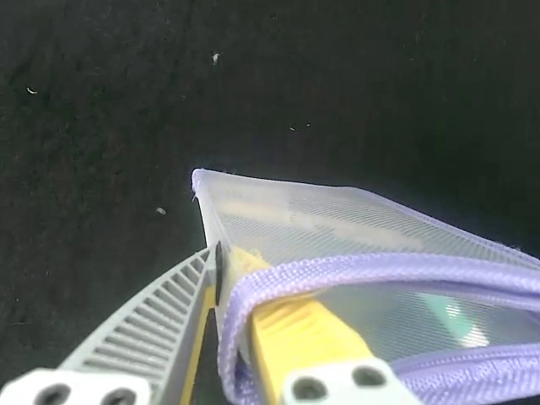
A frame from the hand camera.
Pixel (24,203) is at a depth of 11.2 inches.
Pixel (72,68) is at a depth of 11.4 inches.
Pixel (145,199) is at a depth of 11.5 inches.
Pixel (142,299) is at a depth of 4.0 inches.
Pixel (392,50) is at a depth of 12.3 inches.
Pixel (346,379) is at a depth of 2.8 inches.
